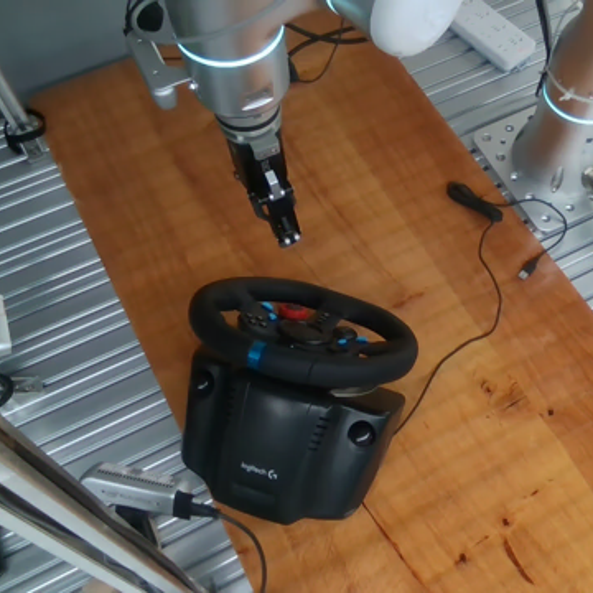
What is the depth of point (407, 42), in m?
0.645
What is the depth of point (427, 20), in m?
0.640
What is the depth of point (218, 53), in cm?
67.1
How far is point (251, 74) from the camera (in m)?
0.705
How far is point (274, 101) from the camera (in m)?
0.748
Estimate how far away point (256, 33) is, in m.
0.666
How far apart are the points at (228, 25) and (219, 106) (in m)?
0.105
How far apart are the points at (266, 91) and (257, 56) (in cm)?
4.3
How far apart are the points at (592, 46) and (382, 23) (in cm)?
44.8
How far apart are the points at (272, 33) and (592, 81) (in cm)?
50.3
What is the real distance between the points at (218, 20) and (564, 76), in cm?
55.8
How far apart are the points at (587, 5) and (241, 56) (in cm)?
48.1
